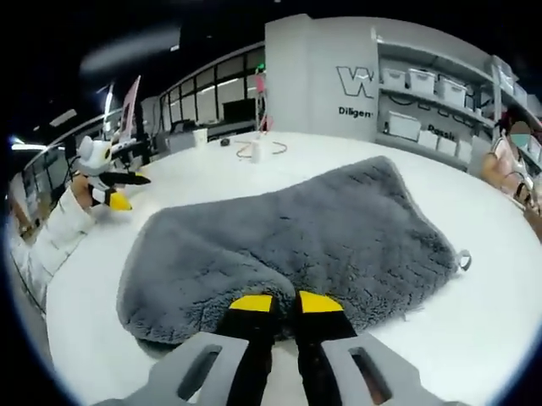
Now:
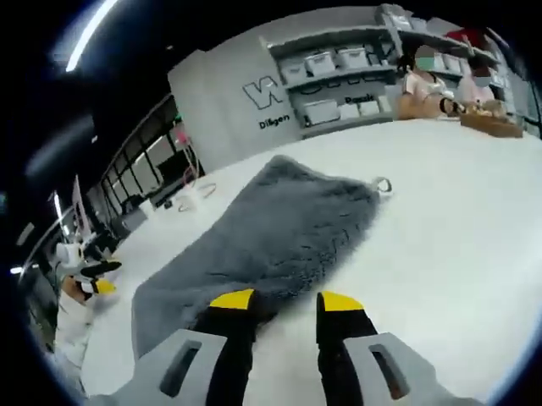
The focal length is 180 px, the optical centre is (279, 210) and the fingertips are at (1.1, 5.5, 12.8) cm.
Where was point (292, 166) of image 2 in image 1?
[395, 180]
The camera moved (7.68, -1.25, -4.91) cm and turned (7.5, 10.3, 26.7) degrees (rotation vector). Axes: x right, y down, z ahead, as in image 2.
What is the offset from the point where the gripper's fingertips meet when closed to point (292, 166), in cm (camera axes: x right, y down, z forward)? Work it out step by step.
Match in image 1: (395, 180)
Lens distortion: too large to triangulate
Depth by eye ~ 26.6 cm
Right of the camera ~ 1.9 cm
Down from the camera ~ -6.7 cm
Offset = (right, down, depth) - fingertips = (1.9, -6.7, 26.6) - (1.1, 5.5, 12.8) = (0.8, -12.2, 13.8) cm
Between the fingers? no
